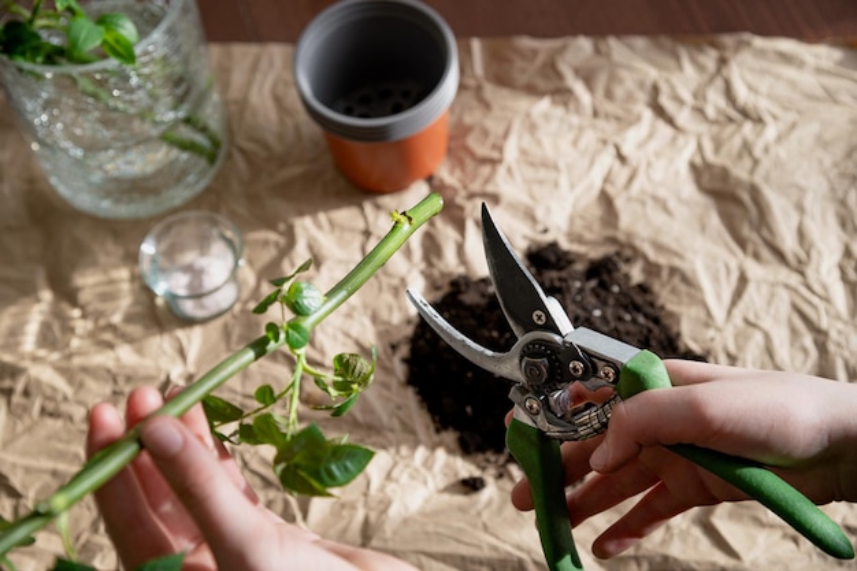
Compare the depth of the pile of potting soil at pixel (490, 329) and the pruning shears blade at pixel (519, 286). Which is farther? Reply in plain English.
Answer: Ranking the pile of potting soil at pixel (490, 329) and the pruning shears blade at pixel (519, 286) by depth, the farther comes out as the pile of potting soil.
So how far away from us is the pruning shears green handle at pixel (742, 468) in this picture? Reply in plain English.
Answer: The range from the camera to the pruning shears green handle at pixel (742, 468) is 53 cm.
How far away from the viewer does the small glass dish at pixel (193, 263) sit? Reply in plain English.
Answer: The small glass dish at pixel (193, 263) has a depth from the camera of 82 cm.
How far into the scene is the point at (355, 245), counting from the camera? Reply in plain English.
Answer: The point at (355, 245) is at a depth of 82 cm.
